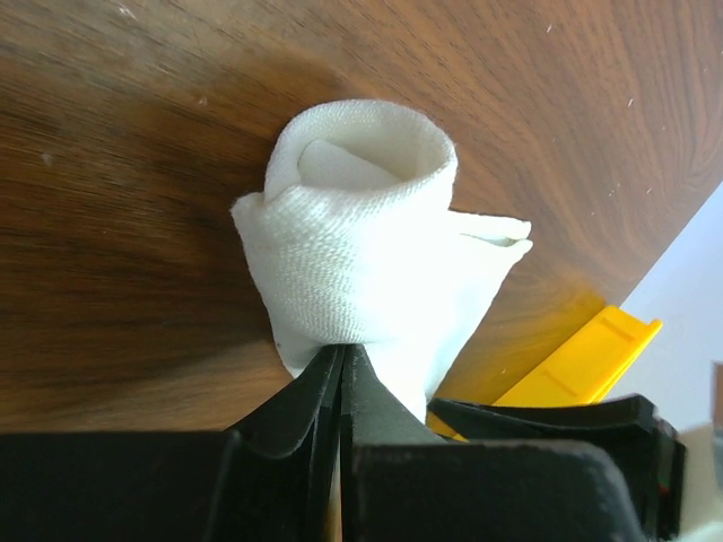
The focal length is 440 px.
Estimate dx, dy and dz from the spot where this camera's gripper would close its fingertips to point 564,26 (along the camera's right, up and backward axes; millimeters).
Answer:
(75, 110, -1)

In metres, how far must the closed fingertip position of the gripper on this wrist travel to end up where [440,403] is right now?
0.150

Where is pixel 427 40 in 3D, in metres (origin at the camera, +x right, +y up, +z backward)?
(0.015, 0.061, -0.113)

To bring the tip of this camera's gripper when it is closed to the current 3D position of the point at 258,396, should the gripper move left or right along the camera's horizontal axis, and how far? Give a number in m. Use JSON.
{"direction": "left", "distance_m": 0.032}

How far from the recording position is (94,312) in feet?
0.317

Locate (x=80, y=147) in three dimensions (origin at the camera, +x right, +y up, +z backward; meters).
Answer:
(-0.051, 0.022, -0.076)

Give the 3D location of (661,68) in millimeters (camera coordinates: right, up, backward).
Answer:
(153, 108, -227)

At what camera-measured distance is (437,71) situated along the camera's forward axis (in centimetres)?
12.3

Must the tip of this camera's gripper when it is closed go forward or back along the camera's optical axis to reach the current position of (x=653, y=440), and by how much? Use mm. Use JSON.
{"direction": "forward", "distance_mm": 56}

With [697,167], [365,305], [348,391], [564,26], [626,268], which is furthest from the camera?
[626,268]

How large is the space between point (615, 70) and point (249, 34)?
0.584 ft

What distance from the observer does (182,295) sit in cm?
11.0

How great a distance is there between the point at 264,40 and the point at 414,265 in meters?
0.066

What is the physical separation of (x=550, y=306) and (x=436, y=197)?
0.973 feet

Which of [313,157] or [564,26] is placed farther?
[564,26]

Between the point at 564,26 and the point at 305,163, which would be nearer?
the point at 305,163

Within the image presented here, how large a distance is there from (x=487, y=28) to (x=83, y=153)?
10.9 centimetres

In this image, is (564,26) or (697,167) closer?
(564,26)

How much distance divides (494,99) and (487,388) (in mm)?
299

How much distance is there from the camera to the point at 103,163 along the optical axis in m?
0.080

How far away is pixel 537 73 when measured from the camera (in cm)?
15.5

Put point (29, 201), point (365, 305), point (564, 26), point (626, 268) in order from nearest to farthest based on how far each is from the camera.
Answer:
point (29, 201) → point (365, 305) → point (564, 26) → point (626, 268)

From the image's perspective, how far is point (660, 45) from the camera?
0.687 feet

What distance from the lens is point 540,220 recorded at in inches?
9.42

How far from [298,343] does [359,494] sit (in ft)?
0.339

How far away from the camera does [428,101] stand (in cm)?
12.7

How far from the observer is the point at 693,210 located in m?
0.586
